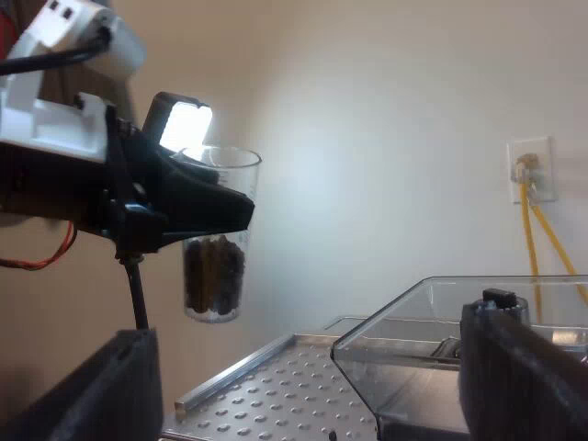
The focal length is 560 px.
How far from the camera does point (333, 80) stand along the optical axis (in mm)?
1288

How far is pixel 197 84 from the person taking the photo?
59.17 inches

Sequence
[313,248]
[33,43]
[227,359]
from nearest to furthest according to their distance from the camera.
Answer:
[33,43], [313,248], [227,359]

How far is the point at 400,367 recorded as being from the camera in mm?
291

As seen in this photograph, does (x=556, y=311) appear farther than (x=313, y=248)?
No

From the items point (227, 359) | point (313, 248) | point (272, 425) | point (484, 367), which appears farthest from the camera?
point (227, 359)

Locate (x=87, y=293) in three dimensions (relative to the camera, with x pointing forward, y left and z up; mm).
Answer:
(1946, 738, -216)

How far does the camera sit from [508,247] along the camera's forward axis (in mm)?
1111

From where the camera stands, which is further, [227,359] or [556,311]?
[227,359]

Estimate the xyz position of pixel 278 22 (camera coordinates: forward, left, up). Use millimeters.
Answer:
(1347, 56, 498)

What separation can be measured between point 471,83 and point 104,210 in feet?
3.194

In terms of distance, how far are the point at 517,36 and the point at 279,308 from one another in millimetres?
824

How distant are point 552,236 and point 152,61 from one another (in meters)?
1.130

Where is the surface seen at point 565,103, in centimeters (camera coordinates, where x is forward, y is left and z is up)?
(103.3, -48.0, 23.3)

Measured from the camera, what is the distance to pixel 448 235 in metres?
1.177

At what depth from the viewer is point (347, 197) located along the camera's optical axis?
130.0cm

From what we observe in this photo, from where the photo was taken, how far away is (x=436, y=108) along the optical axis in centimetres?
116.5

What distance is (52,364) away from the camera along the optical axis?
2.124 metres

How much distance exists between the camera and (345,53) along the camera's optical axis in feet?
4.146

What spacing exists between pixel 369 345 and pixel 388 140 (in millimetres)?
961

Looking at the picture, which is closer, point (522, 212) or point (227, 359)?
point (522, 212)

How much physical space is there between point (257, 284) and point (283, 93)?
495 mm

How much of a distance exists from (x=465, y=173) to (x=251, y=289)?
25.42 inches
